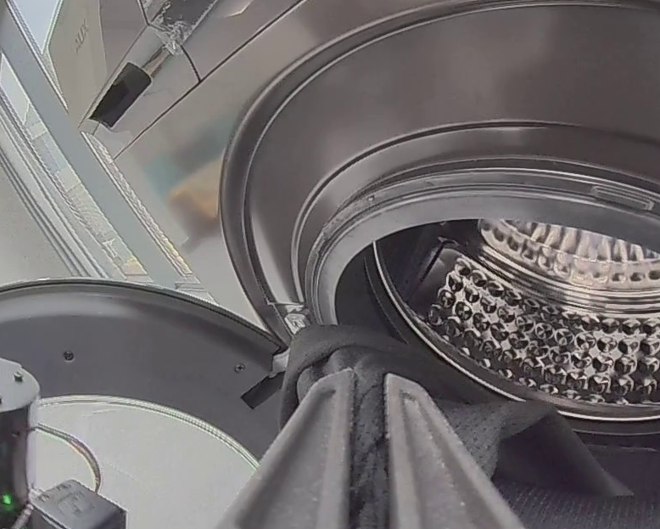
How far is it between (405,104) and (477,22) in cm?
4.9

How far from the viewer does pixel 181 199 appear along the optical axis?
1.078 ft

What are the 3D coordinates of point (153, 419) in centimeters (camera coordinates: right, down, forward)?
(-13.6, 12.4, 33.8)

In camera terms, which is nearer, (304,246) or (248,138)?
(248,138)

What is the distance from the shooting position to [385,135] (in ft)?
0.597

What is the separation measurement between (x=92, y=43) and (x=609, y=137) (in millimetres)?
304

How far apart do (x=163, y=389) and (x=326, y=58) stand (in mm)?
281

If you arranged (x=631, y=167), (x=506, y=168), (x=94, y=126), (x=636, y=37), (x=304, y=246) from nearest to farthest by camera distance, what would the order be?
(x=636, y=37) < (x=631, y=167) < (x=506, y=168) < (x=304, y=246) < (x=94, y=126)

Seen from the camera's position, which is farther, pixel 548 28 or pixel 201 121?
pixel 201 121

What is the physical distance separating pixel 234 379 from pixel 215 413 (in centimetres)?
3.4

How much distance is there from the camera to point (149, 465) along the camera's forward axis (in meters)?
0.321

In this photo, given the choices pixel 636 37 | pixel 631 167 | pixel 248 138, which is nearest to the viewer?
pixel 636 37

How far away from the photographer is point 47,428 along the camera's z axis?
307mm

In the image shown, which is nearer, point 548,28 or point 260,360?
point 548,28

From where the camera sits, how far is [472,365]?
423mm

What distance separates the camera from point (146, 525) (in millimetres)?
310

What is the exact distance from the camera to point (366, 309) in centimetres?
36.0

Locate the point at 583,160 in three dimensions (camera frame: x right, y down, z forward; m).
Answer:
(0.089, -0.033, 0.138)

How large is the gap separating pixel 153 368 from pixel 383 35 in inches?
11.48

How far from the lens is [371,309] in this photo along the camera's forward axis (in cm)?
37.0

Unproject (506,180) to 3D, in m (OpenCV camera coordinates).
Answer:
(0.067, -0.030, 0.159)

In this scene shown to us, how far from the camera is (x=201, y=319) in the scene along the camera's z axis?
341 millimetres

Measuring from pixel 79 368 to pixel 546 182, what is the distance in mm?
330
